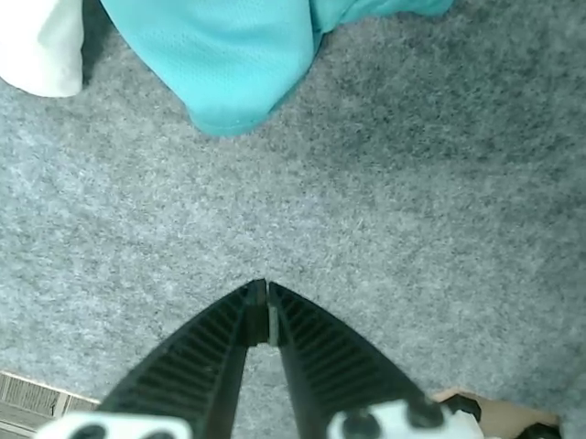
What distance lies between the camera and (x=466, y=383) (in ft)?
0.70

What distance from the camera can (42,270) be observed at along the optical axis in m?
0.19

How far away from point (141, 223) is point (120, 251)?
18 mm

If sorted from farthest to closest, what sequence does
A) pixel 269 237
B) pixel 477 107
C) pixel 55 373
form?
pixel 55 373
pixel 269 237
pixel 477 107

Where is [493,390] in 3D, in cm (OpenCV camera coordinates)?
(10.5, 8.8, 21.4)

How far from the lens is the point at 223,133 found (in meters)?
0.16

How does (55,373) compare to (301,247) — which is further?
(55,373)

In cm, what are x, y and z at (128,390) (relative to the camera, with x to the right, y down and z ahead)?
(-3.3, 3.4, 8.4)

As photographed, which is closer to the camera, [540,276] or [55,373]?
[540,276]

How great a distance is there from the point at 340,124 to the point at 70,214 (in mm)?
123

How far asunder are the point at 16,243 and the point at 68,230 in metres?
0.03

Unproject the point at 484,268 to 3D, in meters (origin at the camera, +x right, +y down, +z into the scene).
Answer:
(0.089, 0.022, 0.191)

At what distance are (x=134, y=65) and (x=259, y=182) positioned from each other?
0.07 metres

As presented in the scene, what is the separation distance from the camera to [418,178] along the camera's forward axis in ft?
0.58

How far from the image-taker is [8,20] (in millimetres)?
121

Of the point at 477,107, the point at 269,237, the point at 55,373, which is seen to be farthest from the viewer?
the point at 55,373

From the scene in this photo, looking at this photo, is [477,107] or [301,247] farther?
[301,247]

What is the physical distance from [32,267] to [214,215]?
8.9cm

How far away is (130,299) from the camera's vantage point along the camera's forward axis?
0.651 ft

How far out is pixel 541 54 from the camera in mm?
158

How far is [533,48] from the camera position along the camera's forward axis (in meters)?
0.16

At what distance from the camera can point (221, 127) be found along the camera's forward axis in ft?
0.48

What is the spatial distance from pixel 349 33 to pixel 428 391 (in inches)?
7.00
